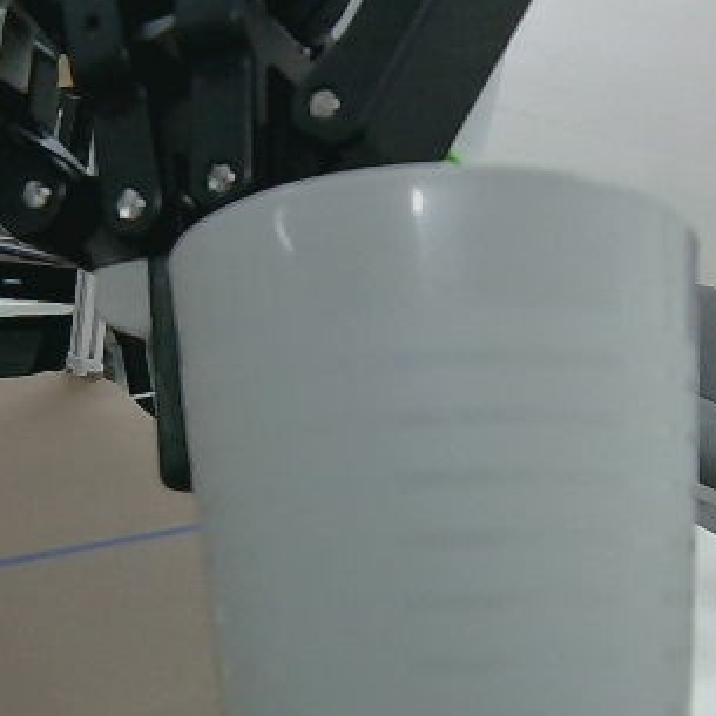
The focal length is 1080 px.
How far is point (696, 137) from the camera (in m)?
2.821
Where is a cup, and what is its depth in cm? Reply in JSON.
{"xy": [440, 365], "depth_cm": 12.4}
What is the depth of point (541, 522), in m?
0.126
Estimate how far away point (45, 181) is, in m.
0.199
